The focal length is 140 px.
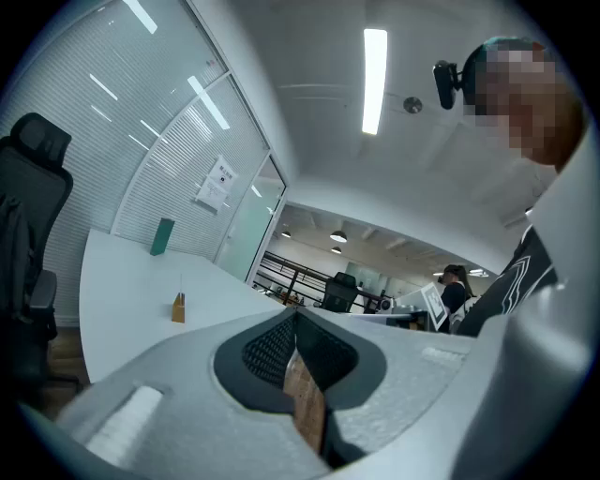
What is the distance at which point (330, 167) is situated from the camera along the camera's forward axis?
9.214 ft

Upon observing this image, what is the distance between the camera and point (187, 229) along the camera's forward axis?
112.2 centimetres

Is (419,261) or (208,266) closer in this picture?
(208,266)

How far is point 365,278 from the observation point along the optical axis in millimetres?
5639

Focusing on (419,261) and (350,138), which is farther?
(419,261)

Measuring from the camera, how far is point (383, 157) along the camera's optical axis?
248.4 cm

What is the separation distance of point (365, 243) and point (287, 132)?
549.8cm

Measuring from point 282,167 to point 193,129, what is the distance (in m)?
1.567

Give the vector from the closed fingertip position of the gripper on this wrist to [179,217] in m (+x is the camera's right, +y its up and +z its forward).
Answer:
(-1.028, 0.229, 0.902)

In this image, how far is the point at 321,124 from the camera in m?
2.128

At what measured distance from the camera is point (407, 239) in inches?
87.28

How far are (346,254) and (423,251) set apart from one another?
3394 mm

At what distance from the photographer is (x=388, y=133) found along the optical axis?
1899 millimetres

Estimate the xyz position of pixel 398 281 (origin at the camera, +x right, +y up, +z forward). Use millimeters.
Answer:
(4482, -1927, 5310)

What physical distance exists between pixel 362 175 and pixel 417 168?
1.302 meters

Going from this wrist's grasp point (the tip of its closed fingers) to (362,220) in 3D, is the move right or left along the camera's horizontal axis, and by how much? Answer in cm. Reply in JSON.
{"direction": "right", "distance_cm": 114.5}

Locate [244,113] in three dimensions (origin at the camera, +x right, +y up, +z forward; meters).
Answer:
(-0.574, 1.350, 1.184)

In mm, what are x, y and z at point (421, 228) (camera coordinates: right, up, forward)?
(2255, 180, 2082)

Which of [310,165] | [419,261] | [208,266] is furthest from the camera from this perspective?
[419,261]

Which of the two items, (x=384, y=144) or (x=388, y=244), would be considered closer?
(x=384, y=144)

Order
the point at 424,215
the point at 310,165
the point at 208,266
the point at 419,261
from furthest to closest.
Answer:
1. the point at 419,261
2. the point at 310,165
3. the point at 424,215
4. the point at 208,266

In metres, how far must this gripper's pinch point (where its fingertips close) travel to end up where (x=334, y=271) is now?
5.854

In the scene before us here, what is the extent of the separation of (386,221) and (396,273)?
4574mm

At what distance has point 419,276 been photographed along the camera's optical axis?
512.9 cm

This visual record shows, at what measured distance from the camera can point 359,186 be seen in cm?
255.0

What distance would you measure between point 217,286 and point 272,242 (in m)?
5.294

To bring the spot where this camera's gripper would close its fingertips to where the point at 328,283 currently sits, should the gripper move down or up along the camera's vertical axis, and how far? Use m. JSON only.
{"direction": "down", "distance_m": 0.652}
